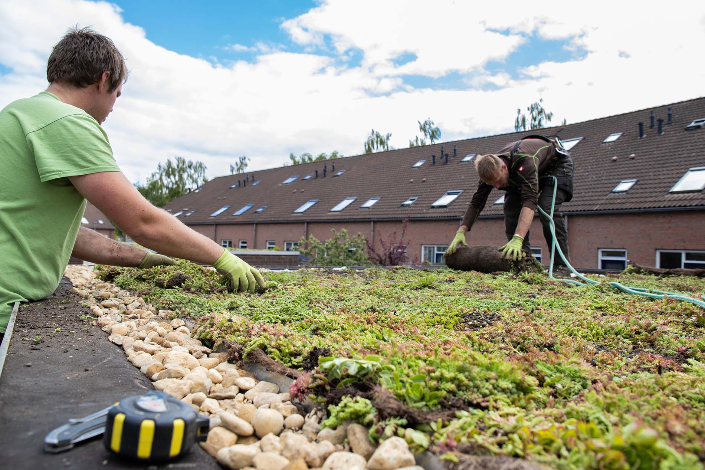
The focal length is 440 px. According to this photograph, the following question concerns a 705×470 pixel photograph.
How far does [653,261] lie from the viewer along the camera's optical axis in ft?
38.1

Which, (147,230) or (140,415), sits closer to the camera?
(140,415)

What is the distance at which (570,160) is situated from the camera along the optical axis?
5551 mm

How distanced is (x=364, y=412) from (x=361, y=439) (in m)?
0.08

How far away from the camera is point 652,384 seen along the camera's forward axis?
4.81 feet

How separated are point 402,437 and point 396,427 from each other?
0.04m

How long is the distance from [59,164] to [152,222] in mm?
450

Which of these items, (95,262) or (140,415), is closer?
(140,415)

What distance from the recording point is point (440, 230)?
1521 centimetres

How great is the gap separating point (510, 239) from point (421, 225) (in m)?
10.2

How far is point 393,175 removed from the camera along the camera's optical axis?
19406mm

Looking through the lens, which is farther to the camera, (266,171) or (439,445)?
(266,171)

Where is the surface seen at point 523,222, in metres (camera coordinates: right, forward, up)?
(1.88, 4.88, 0.14)

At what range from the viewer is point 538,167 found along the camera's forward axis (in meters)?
5.22

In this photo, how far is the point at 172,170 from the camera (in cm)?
3684

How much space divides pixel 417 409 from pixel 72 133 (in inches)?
72.5

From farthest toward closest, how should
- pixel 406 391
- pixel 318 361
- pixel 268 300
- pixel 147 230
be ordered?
pixel 268 300, pixel 147 230, pixel 318 361, pixel 406 391

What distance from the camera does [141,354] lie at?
1.90 meters

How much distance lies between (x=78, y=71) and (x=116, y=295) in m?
1.70

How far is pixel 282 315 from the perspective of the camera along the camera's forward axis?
8.07 ft

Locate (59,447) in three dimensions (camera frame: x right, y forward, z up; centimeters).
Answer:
(-69, 104, -50)

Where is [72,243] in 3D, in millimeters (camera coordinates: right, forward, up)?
(-1506, 2375, -44)

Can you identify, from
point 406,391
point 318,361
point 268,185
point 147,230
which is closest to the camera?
point 406,391
